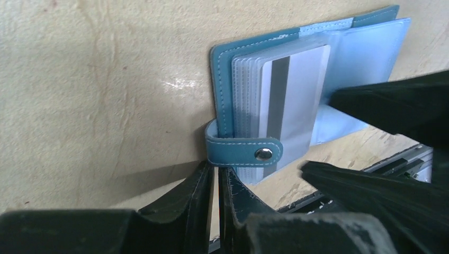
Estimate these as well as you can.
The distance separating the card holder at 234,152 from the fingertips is 3 cm.
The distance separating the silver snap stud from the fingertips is 4 cm.
